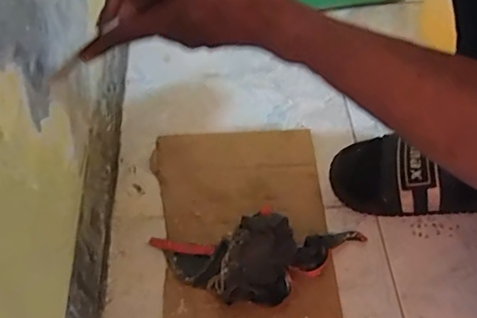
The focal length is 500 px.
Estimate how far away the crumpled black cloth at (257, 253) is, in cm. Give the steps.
Endpoints: (179, 281), (363, 234)
True size: about 19.0 cm
Size in the image = sqrt((363 - 179)^2 + (281 - 234)^2) = 190 px
Depth = focal length * true size / size in the image = 500 * 19.0 / 190 = 50.0 cm
